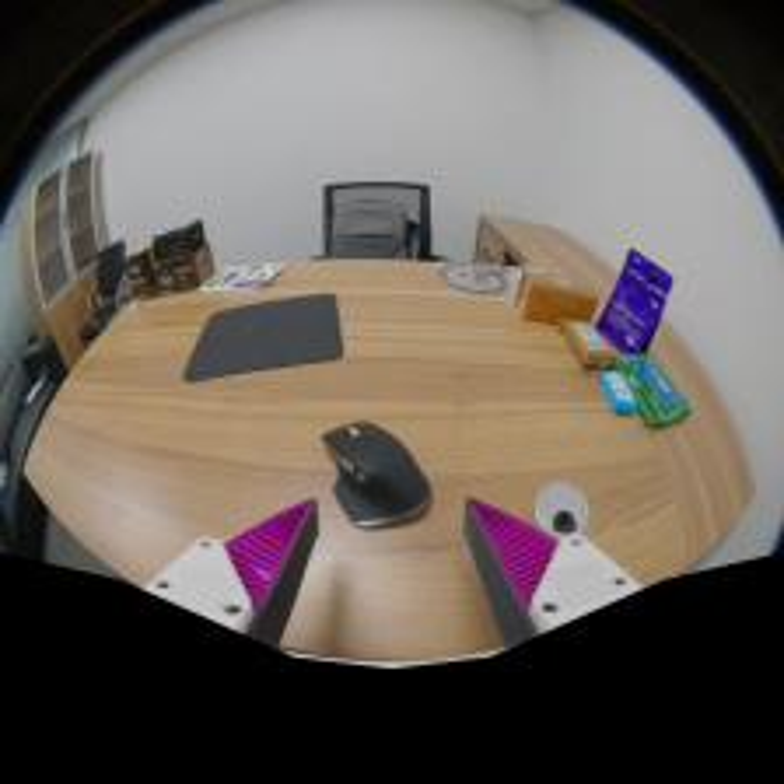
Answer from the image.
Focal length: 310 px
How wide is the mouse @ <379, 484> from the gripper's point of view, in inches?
3.1 inches
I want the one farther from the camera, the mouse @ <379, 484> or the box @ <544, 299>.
the box
